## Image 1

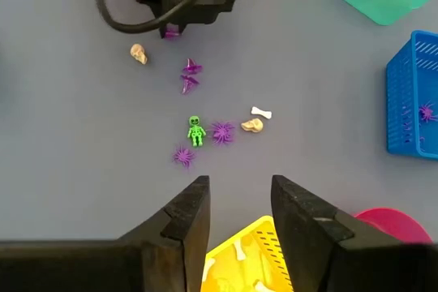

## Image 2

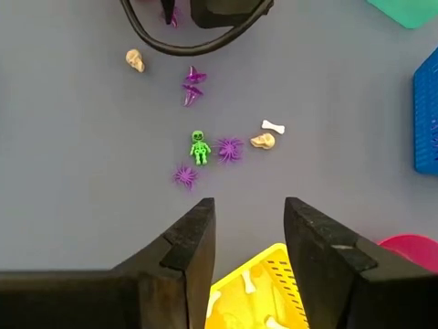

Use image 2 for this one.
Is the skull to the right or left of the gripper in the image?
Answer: left
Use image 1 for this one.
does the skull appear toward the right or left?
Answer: left
